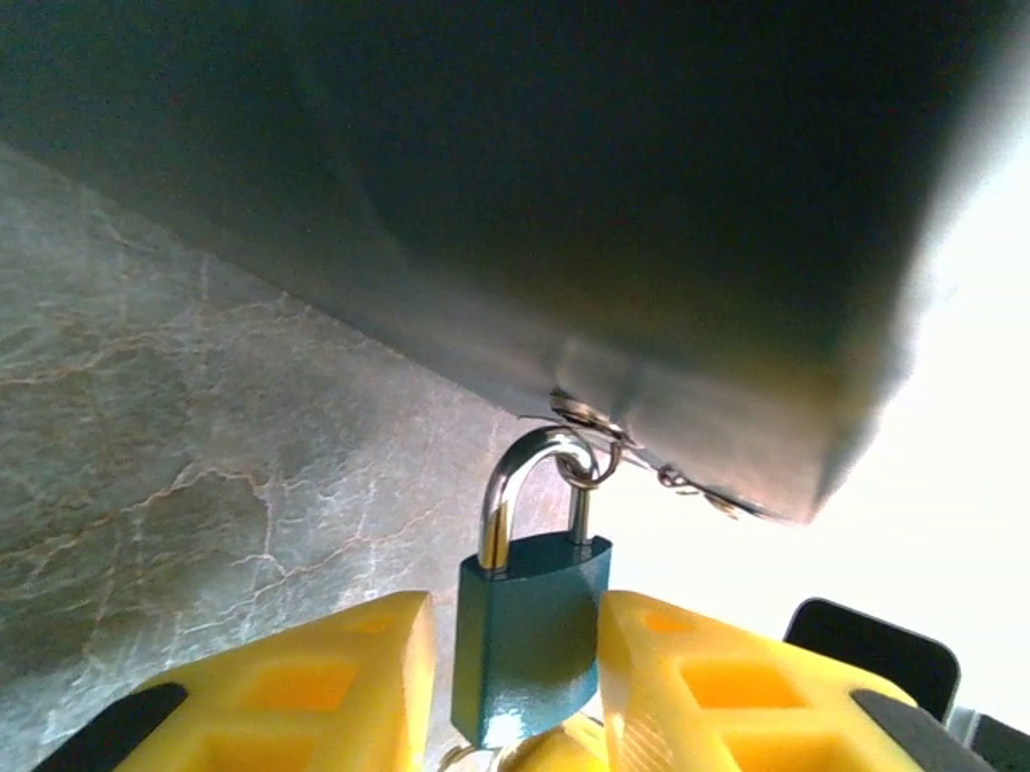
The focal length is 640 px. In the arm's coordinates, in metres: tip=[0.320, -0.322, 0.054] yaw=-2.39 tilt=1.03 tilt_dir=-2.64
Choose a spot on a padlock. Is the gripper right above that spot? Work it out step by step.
Padlock: at (531, 631)
Where the gripper would land: (515, 621)
Gap right in the image ≈ 0.001 m
Gap up in the image ≈ -0.001 m
Image right, in the arm's axes = (cos(yaw), sin(yaw)) = (cos(-2.39), sin(-2.39)) = (-0.731, -0.683)
Image up, in the arm's axes = (-sin(yaw), cos(yaw)) = (0.683, -0.731)
Move = gap right * image right + gap up * image up = 0.001 * (-0.731, -0.683) + (-0.001) * (0.683, -0.731) = (-0.001, 0.000) m
New position = tip + move = (0.320, -0.322) + (-0.001, 0.000) = (0.319, -0.322) m
Distance to move = sqrt((-0.001)^2 + 0.000^2) = 0.001 m
Lined up (within 0.02 m)? 0.001 < 0.02, so yes
